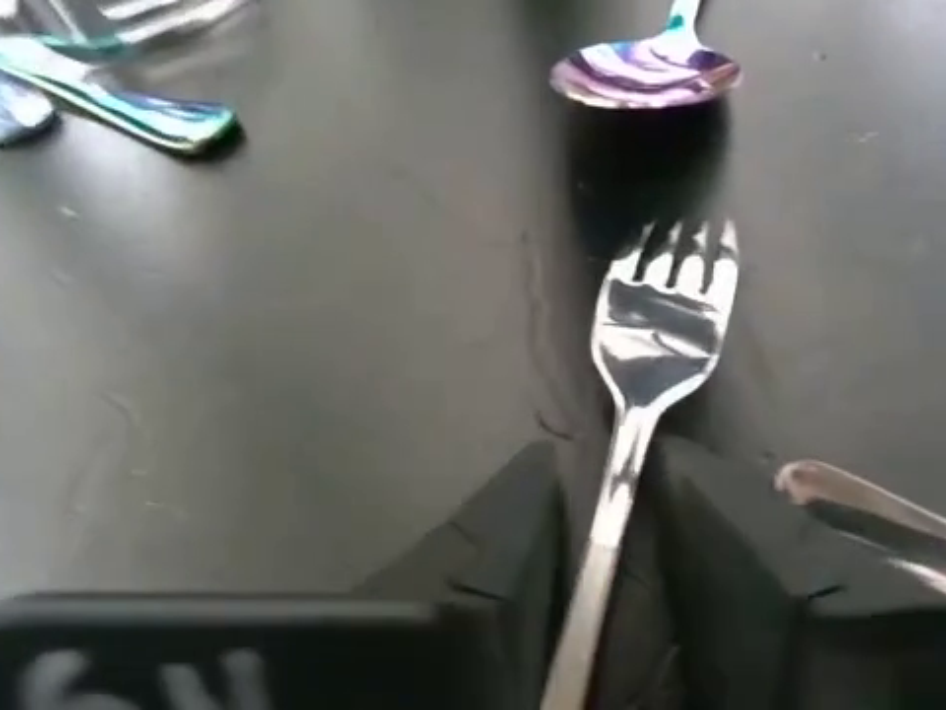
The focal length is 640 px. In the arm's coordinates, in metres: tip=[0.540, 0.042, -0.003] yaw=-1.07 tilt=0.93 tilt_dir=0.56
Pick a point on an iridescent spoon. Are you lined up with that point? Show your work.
Iridescent spoon: pixel (645, 73)
Going straight down, the gripper lands at: (610, 466)
Gap right in the image ≈ 0.011 m
Gap up in the image ≈ 0.067 m
Image right, in the arm's axes = (cos(yaw), sin(yaw)) = (cos(-1.07), sin(-1.07)) = (0.480, -0.877)
Image up, in the arm's axes = (-sin(yaw), cos(yaw)) = (0.877, 0.480)
Move = gap right * image right + gap up * image up = 0.011 * (0.480, -0.877) + 0.067 * (0.877, 0.480) = (0.064, 0.023) m
Goal = tip + move = (0.540, 0.042) + (0.064, 0.023) = (0.604, 0.065) m
Length of the move = sqrt(0.064^2 + 0.023^2) = 0.068 m
Lined up (within 0.02 m)? 0.068 >= 0.02, so no
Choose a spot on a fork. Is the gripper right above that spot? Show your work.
Fork: pixel (665, 324)
Going straight down, the gripper lands at: (610, 466)
Gap right in the image ≈ 0.010 m
Gap up in the image ≈ 0.014 m
Image right, in the arm's axes = (cos(yaw), sin(yaw)) = (cos(-1.07), sin(-1.07)) = (0.480, -0.877)
Image up, in the arm's axes = (-sin(yaw), cos(yaw)) = (0.877, 0.480)
Move = gap right * image right + gap up * image up = 0.010 * (0.480, -0.877) + 0.014 * (0.877, 0.480) = (0.017, -0.002) m
Goal = tip + move = (0.540, 0.042) + (0.017, -0.002) = (0.557, 0.040) m
Length of the move = sqrt(0.017^2 + (-0.002)^2) = 0.017 m
Lined up (within 0.02 m)? 0.017 < 0.02, so yes
